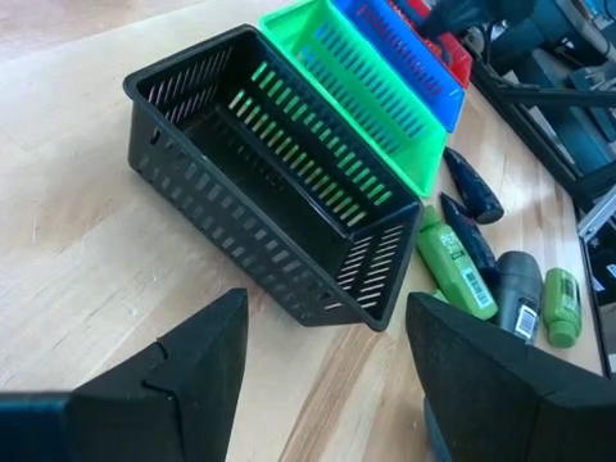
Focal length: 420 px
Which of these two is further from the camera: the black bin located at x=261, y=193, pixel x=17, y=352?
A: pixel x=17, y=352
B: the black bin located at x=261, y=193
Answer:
B: the black bin located at x=261, y=193
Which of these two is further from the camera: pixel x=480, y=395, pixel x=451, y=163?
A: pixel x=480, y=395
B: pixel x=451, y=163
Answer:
B: pixel x=451, y=163
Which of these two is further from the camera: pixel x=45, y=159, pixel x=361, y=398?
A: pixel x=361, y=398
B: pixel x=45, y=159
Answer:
A: pixel x=361, y=398
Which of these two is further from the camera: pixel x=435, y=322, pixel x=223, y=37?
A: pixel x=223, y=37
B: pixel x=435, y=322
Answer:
A: pixel x=223, y=37
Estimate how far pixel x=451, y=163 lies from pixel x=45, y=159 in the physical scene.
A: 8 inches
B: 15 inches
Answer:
B: 15 inches
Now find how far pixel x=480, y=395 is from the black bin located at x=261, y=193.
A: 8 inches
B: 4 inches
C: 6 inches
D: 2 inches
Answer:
A: 8 inches
